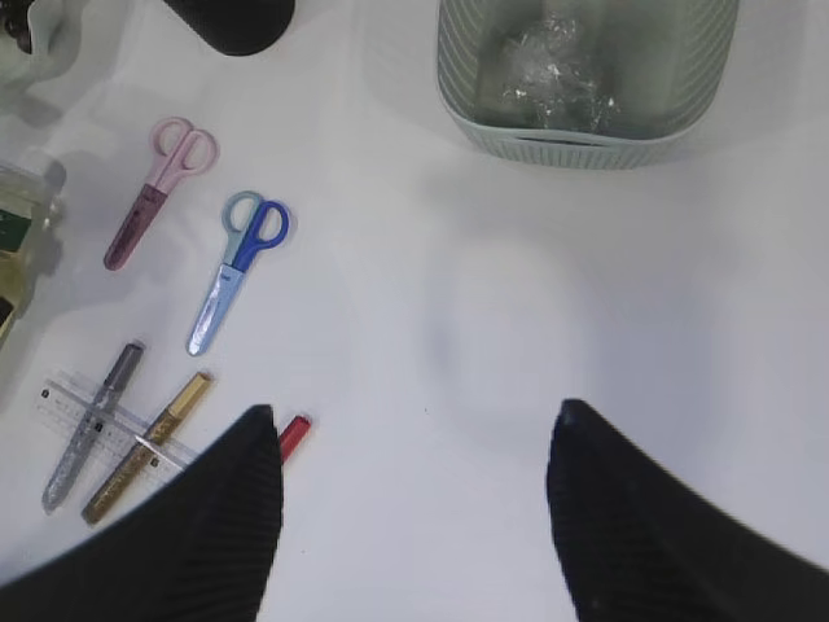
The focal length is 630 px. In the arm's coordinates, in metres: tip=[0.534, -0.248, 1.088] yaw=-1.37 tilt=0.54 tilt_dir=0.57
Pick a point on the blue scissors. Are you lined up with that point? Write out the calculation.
Blue scissors: pixel (246, 242)
Going straight down, the gripper lands at: (497, 356)
Error right in the picture ~ -0.175 m
Error up in the picture ~ 0.081 m
Picture right, in the arm's axes = (cos(yaw), sin(yaw)) = (cos(-1.37), sin(-1.37)) = (0.199, -0.980)
Picture up, in the arm's axes = (-sin(yaw), cos(yaw)) = (0.980, 0.199)
Move = error right * picture right + error up * picture up = -0.175 * (0.199, -0.980) + 0.081 * (0.980, 0.199) = (0.045, 0.188) m
New position = tip + move = (0.534, -0.248) + (0.045, 0.188) = (0.579, -0.060) m
Length of the move = sqrt(0.045**2 + 0.188**2) = 0.193 m
Lined up (within 0.02 m)? 0.193 >= 0.02, so no
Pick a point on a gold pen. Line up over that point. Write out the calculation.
Gold pen: pixel (162, 428)
Going straight down, the gripper lands at: (497, 356)
Error right in the picture ~ -0.230 m
Error up in the picture ~ -0.048 m
Picture right, in the arm's axes = (cos(yaw), sin(yaw)) = (cos(-1.37), sin(-1.37)) = (0.199, -0.980)
Picture up, in the arm's axes = (-sin(yaw), cos(yaw)) = (0.980, 0.199)
Move = error right * picture right + error up * picture up = -0.230 * (0.199, -0.980) + (-0.048) * (0.980, 0.199) = (-0.093, 0.216) m
New position = tip + move = (0.534, -0.248) + (-0.093, 0.216) = (0.441, -0.032) m
Length of the move = sqrt((-0.093)**2 + 0.216**2) = 0.235 m
Lined up before moving (within 0.02 m)? 0.235 >= 0.02, so no
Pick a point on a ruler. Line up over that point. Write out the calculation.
Ruler: pixel (61, 402)
Going straight down, the gripper lands at: (497, 356)
Error right in the picture ~ -0.316 m
Error up in the picture ~ -0.032 m
Picture right, in the arm's axes = (cos(yaw), sin(yaw)) = (cos(-1.37), sin(-1.37)) = (0.199, -0.980)
Picture up, in the arm's axes = (-sin(yaw), cos(yaw)) = (0.980, 0.199)
Move = error right * picture right + error up * picture up = -0.316 * (0.199, -0.980) + (-0.032) * (0.980, 0.199) = (-0.094, 0.303) m
New position = tip + move = (0.534, -0.248) + (-0.094, 0.303) = (0.440, 0.055) m
Length of the move = sqrt((-0.094)**2 + 0.303**2) = 0.317 m
Lined up before moving (within 0.02 m)? 0.317 >= 0.02, so no
